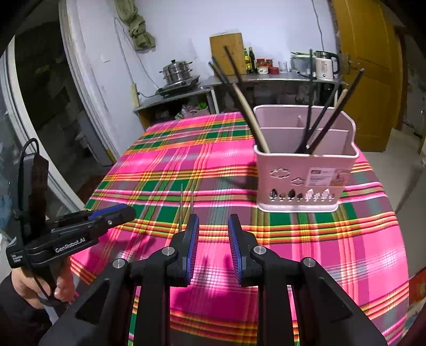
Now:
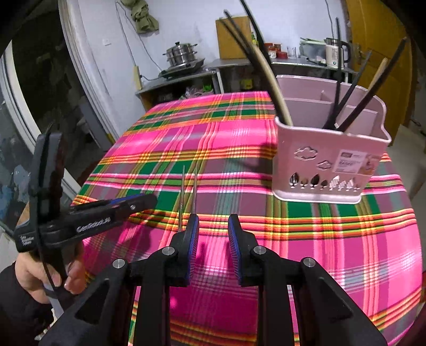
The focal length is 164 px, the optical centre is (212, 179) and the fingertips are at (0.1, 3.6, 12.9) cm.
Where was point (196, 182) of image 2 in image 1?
[193, 198]
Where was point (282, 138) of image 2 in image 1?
[259, 162]
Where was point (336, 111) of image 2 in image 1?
[308, 134]
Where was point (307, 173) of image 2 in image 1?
[284, 188]
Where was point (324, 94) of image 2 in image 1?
[301, 119]
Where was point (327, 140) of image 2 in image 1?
[296, 162]
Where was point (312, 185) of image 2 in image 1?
[290, 198]
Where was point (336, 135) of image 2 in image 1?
[304, 157]
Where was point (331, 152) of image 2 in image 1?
[301, 170]
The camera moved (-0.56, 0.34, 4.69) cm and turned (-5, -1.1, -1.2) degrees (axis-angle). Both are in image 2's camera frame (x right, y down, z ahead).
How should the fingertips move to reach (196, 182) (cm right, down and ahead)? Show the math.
Same point in image 1: (193, 198)
Lens distortion: small
Corrected for the turn = (193, 198) rotated by (5, 1.1, 1.2) degrees = (196, 183)
Parallax in y = 183 - 182 = 1 px, too small to triangulate
Depth ≈ 26.4 cm
Right of the camera = (x - centre x) * depth / focal length = (196 - 212) * 26.4 / 164 = -2.6 cm
Down from the camera = (y - centre y) * depth / focal length = (182 - 179) * 26.4 / 164 = 0.5 cm
Offset = (right, down, depth) - fingertips = (-2.6, 0.5, 26.4) - (0.1, 3.6, 12.9) = (-2.7, -3.1, 13.5) cm
If I closed now, would that point be between the fingertips? no
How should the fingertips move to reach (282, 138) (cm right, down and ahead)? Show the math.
Same point in image 1: (259, 162)
Lens distortion: too large to triangulate
Depth ≈ 14.8 cm
Right of the camera ≈ 6.9 cm
Down from the camera ≈ -4.0 cm
Offset = (right, down, depth) - fingertips = (6.9, -4.0, 14.8) - (0.1, 3.6, 12.9) = (6.8, -7.6, 1.9) cm
If I closed now, would that point be between the fingertips? no
